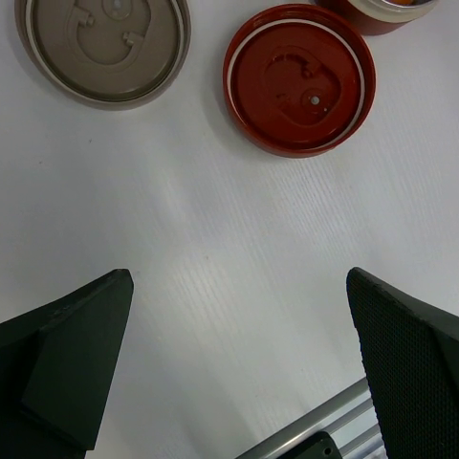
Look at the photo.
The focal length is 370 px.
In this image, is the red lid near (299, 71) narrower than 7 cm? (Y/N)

N

